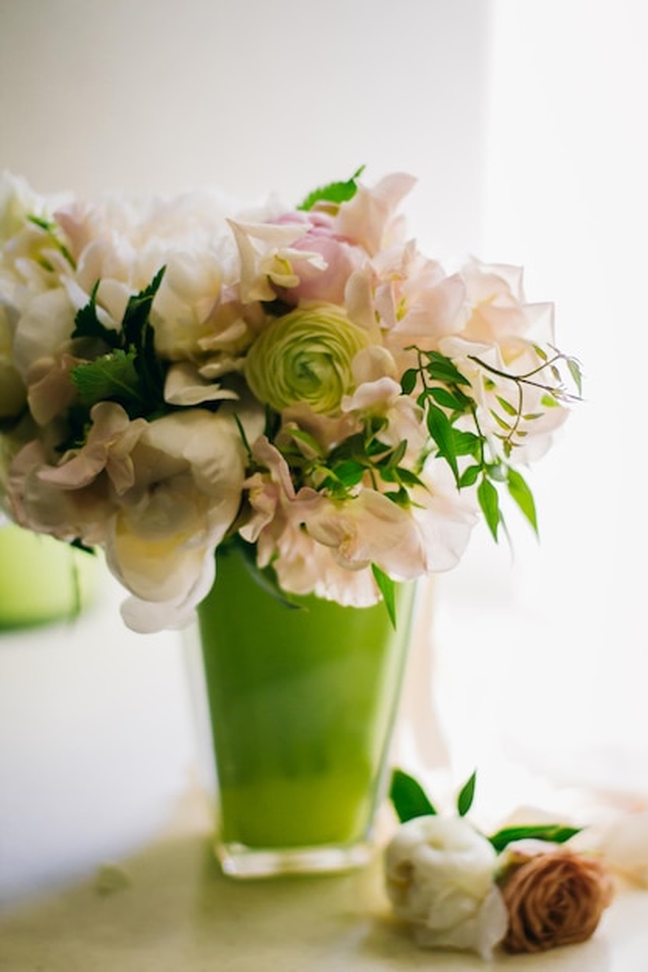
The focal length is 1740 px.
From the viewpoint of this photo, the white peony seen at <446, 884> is 81.1 cm away.
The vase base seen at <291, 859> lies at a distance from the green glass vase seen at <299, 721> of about 7.8 cm.
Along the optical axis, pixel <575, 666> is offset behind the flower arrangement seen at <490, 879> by 26.1 cm.
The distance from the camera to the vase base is 89.6 cm.
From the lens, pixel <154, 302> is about 77.2 cm away.
